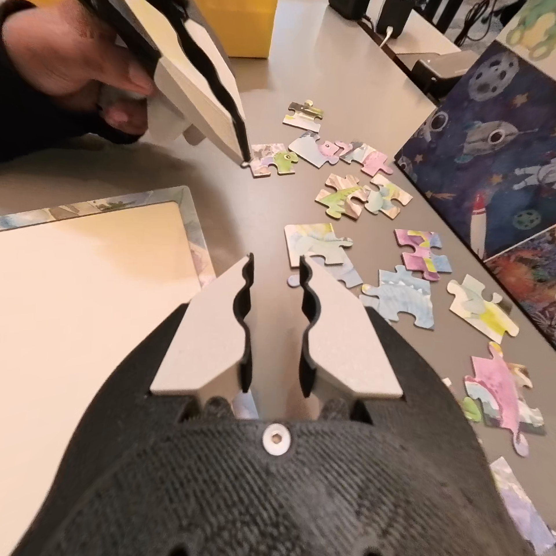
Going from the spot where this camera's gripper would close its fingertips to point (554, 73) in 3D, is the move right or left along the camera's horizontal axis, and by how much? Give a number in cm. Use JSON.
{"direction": "right", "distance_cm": 20.3}

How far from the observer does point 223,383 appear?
0.220ft

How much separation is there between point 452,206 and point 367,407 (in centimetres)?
25.7

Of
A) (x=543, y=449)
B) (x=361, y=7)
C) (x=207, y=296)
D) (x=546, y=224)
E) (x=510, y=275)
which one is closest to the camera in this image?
(x=207, y=296)

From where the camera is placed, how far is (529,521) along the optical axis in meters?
0.144

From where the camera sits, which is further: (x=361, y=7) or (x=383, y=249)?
(x=361, y=7)

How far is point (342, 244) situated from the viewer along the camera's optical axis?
0.217 metres

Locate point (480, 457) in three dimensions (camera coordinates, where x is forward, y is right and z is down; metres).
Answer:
(0.051, 0.044, 0.039)

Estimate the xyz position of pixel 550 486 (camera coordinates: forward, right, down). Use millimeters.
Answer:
(153, 178, 137)

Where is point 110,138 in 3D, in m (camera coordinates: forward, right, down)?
(0.212, -0.153, -0.127)

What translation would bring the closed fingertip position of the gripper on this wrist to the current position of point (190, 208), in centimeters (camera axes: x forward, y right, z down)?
(6.0, -8.0, -4.9)

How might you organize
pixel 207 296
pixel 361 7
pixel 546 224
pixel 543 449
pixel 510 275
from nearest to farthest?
pixel 207 296 → pixel 543 449 → pixel 546 224 → pixel 510 275 → pixel 361 7

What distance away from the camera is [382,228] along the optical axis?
23.4 cm

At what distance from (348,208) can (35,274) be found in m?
0.265

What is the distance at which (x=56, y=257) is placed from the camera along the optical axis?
0.582 ft

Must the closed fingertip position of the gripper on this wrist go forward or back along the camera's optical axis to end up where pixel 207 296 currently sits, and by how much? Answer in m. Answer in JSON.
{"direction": "back", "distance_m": 0.055}

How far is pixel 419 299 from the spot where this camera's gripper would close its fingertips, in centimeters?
13.6

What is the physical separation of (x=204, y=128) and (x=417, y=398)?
17.2 centimetres

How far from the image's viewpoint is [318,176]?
25.5 cm

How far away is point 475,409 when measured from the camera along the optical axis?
16.8 cm

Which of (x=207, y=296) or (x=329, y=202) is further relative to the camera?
(x=329, y=202)

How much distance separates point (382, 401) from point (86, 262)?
21.5 cm

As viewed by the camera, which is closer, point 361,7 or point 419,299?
point 419,299

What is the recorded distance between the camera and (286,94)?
31.1cm

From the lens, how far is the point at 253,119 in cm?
28.0

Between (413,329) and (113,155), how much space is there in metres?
0.319

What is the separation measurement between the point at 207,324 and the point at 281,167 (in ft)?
0.709
